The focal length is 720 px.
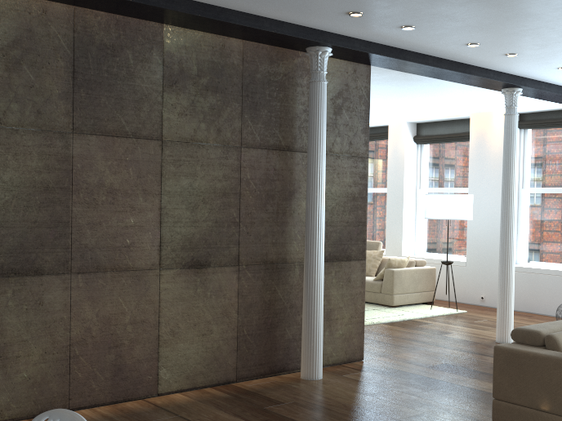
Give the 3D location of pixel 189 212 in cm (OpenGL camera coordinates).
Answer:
(-73, -2, -582)

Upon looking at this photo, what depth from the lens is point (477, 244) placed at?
11.3 metres

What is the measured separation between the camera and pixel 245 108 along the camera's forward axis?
615 cm

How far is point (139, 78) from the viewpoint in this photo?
5521 mm

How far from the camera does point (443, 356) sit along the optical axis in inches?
291

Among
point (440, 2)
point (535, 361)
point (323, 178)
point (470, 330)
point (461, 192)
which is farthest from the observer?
point (461, 192)

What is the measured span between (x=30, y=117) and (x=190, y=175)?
133cm

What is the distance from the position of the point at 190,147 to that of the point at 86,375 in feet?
6.30

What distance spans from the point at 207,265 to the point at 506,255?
3848 millimetres

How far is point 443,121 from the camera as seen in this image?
12.2m

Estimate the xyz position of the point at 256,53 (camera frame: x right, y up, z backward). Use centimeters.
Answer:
(-20, 134, -621)

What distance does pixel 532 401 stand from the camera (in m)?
4.72

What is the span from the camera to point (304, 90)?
6.55 m

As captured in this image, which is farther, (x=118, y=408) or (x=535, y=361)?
(x=118, y=408)

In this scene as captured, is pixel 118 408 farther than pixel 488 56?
No

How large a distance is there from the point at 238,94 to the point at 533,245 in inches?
257

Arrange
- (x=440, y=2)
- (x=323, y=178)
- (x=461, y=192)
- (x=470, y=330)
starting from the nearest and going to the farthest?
(x=440, y=2) < (x=323, y=178) < (x=470, y=330) < (x=461, y=192)

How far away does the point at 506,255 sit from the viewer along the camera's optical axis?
815cm

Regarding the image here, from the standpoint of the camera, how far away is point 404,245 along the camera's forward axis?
41.2ft

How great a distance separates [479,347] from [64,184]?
4878mm

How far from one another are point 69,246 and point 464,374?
3.71m

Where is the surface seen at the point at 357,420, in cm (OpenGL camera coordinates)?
(54, -150, -512)

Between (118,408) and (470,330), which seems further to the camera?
(470,330)
